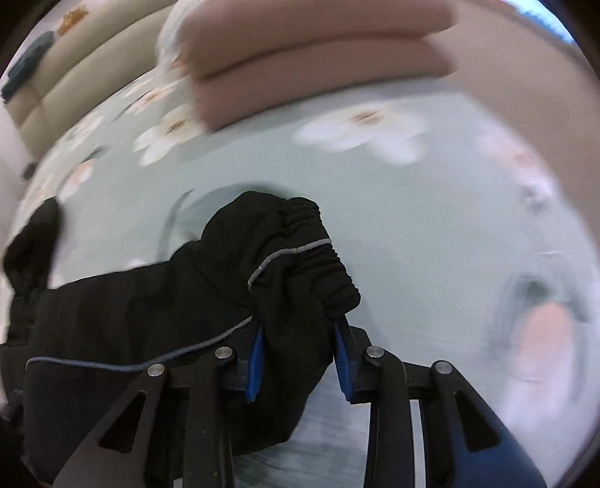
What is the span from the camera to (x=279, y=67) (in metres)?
0.250

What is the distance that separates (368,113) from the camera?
299mm

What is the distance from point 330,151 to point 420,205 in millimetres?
125

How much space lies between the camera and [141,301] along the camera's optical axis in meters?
0.150

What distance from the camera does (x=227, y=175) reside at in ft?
0.867

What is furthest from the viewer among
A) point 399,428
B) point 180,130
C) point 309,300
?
point 180,130

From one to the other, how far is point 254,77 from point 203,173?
15.4 centimetres

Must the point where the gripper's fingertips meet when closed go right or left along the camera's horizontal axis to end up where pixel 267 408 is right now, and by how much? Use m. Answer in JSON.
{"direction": "left", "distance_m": 0.021}

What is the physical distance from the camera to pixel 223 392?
0.061 m

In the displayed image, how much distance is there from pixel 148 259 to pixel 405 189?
0.977 feet

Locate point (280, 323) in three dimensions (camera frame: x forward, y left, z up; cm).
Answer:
(10.3, 0.9, -3.4)

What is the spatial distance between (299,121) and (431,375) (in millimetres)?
338

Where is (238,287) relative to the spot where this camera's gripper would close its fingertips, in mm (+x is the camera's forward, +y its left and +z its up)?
(13, 40, 13)

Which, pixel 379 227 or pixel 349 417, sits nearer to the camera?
pixel 349 417

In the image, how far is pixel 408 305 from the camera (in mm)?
173

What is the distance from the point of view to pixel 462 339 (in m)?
0.151

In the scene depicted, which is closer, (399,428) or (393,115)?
(399,428)

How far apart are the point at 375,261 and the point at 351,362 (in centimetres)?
13.3

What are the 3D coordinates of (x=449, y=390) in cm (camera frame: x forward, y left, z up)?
(5.3, -4.9, -4.6)

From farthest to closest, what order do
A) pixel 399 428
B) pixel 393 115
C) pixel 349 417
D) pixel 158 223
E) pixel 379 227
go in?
pixel 393 115, pixel 158 223, pixel 379 227, pixel 349 417, pixel 399 428

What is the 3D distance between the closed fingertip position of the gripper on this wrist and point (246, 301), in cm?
3.7

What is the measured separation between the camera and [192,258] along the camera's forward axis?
0.535 ft

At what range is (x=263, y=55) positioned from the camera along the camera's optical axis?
0.228m

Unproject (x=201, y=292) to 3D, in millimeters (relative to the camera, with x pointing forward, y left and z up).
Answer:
(151, 69, -30)

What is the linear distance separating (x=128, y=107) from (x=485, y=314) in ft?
3.418

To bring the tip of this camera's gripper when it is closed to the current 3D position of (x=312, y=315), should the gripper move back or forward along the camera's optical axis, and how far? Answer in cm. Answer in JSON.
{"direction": "back", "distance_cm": 2.7}
